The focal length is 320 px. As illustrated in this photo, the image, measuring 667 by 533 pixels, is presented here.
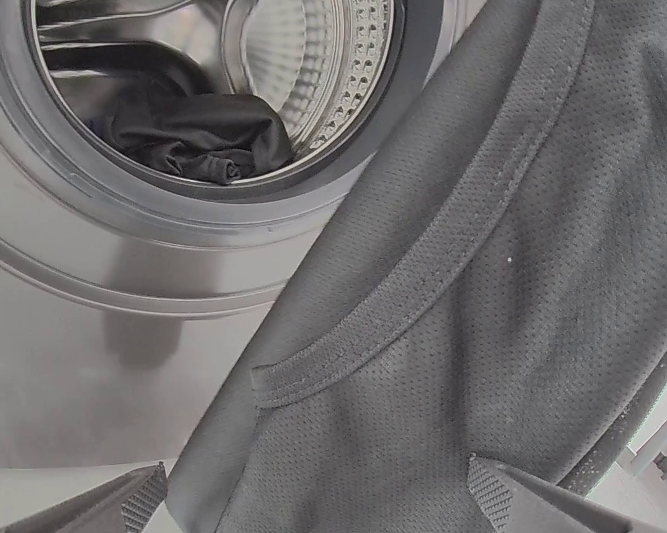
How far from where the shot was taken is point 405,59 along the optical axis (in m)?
0.265

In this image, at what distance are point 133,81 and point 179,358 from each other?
0.356 meters

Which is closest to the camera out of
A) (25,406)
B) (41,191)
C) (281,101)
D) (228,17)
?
(41,191)

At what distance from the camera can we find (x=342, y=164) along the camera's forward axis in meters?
0.276

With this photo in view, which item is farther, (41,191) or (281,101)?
(281,101)

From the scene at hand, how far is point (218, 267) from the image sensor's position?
0.237 metres

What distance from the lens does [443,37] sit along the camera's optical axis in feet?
0.770

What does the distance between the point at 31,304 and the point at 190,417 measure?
19.7 centimetres

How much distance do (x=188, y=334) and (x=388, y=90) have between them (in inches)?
10.98

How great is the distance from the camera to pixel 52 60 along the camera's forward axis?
0.921ft

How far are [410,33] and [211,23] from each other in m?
0.273

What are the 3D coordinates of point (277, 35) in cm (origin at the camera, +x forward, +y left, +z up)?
(42.8, 7.8, 35.0)

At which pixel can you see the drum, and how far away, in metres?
(212, 18), 0.354 metres

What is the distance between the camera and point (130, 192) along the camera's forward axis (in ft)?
0.565

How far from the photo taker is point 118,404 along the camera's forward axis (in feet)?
0.759

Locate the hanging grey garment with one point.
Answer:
[484,301]

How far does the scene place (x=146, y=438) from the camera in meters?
0.269

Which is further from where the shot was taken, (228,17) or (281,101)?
(281,101)

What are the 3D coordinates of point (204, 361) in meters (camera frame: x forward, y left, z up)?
(0.266, 0.115, -0.084)
